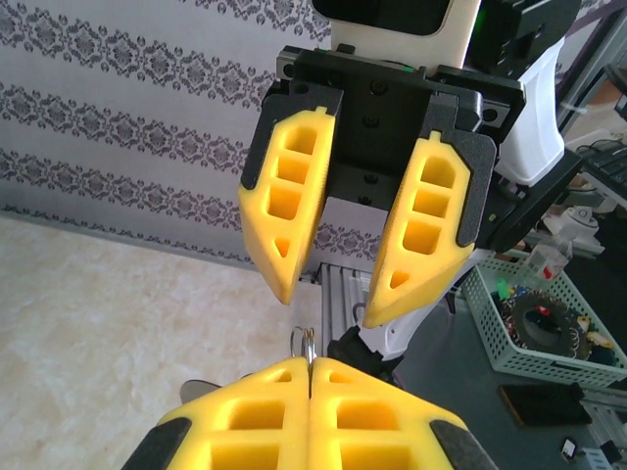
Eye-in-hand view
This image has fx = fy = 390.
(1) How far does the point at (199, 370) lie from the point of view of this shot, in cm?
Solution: 59.4 cm
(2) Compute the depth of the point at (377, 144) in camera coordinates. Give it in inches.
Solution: 6.5 in
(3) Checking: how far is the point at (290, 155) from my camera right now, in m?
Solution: 0.133 m
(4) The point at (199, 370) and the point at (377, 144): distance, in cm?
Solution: 53.2 cm
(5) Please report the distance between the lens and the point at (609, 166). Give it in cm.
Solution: 63.8 cm
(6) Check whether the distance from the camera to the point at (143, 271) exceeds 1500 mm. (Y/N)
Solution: N
